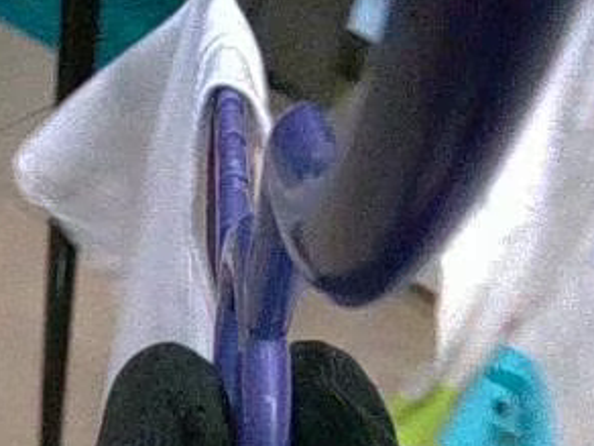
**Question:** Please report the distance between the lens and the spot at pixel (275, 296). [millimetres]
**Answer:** Looks like 76 mm.

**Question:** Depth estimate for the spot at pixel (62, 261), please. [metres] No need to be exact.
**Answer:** It's about 0.58 m away.

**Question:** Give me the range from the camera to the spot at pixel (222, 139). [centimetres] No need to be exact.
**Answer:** 13 cm or so.

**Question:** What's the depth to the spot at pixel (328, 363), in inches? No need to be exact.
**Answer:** About 3 in.

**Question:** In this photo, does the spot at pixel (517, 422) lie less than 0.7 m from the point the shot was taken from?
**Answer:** yep

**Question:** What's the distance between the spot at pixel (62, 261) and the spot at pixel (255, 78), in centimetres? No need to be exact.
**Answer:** About 46 cm apart.

